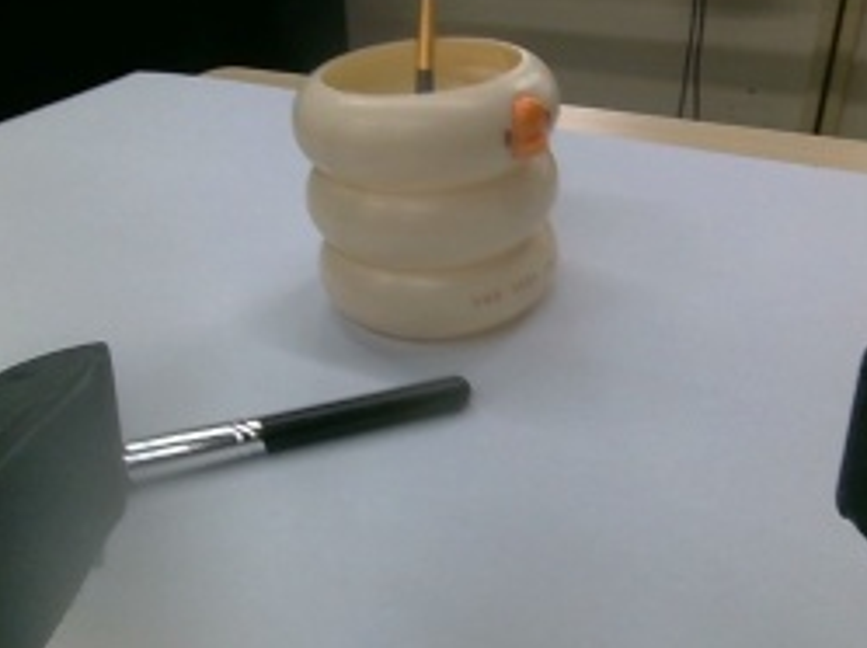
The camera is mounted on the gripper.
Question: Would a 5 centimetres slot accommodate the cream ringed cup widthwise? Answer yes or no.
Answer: No.

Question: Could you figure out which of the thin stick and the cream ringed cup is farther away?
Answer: The thin stick.

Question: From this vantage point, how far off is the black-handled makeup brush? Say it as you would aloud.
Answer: Twenty-six centimetres.

